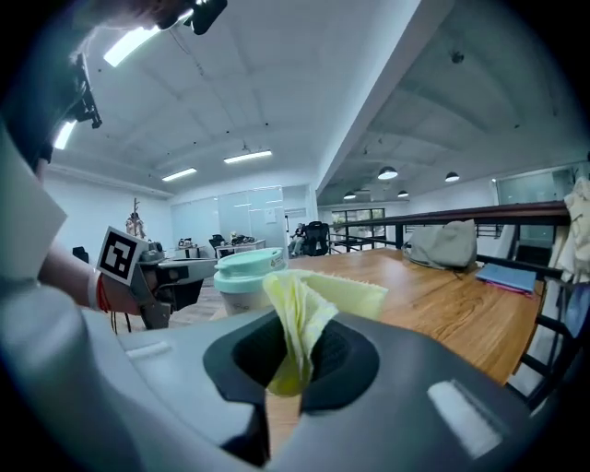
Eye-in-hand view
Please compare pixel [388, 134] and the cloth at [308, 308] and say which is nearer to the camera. The cloth at [308, 308].
